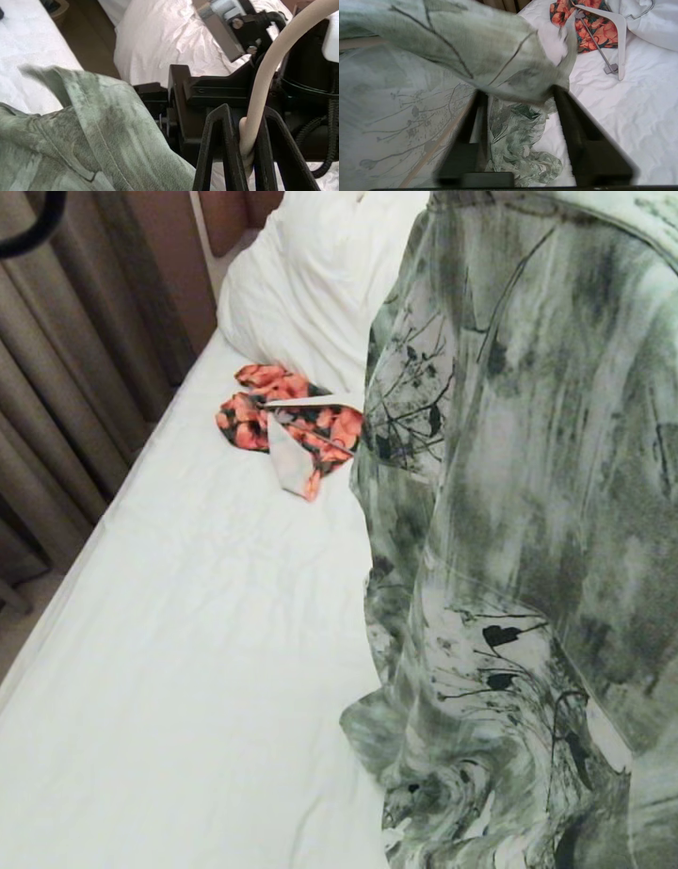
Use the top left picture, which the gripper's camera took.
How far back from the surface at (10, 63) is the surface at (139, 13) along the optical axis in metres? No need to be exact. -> That's about 0.5 meters.
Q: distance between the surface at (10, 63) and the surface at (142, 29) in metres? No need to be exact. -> Roughly 0.6 meters in a straight line.
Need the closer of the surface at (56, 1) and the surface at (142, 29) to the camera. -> the surface at (142, 29)
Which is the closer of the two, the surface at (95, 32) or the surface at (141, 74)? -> Going with the surface at (141, 74).
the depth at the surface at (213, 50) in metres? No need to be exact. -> Around 1.4 meters.
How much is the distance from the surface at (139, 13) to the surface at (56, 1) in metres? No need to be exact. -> ~0.5 meters
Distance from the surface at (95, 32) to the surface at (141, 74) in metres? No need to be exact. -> ~0.6 meters
